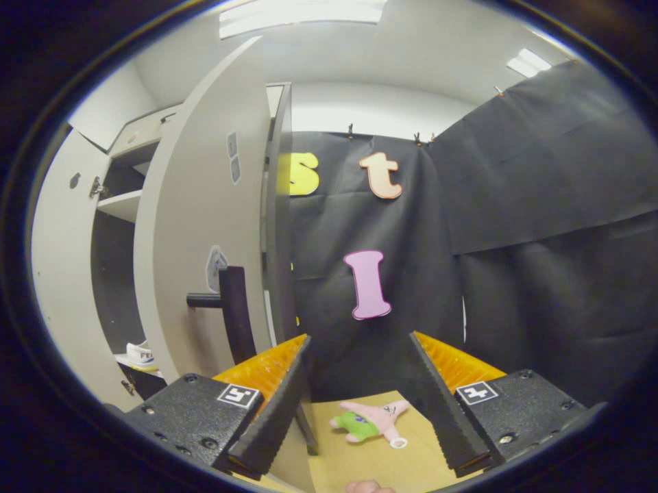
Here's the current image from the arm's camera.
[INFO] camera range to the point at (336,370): 0.78 m
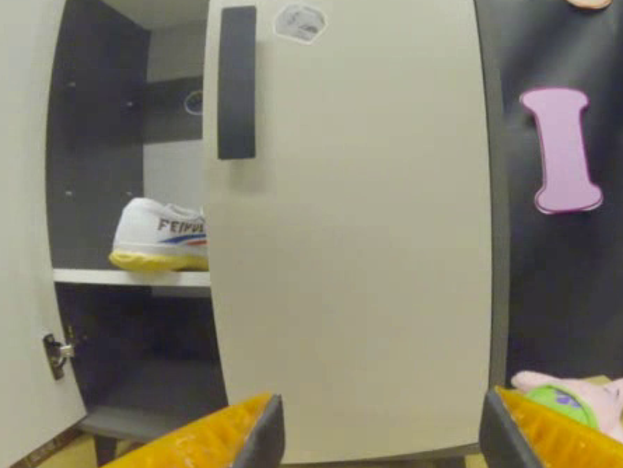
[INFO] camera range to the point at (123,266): 0.42 m
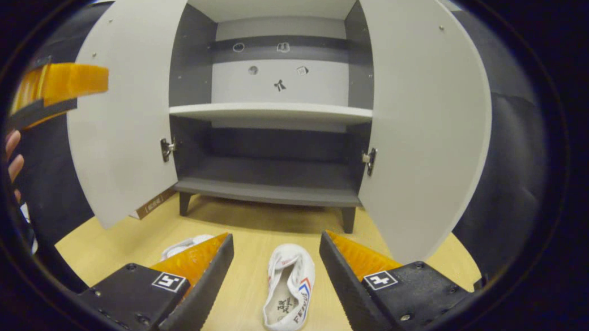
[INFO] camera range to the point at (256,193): 0.37 m
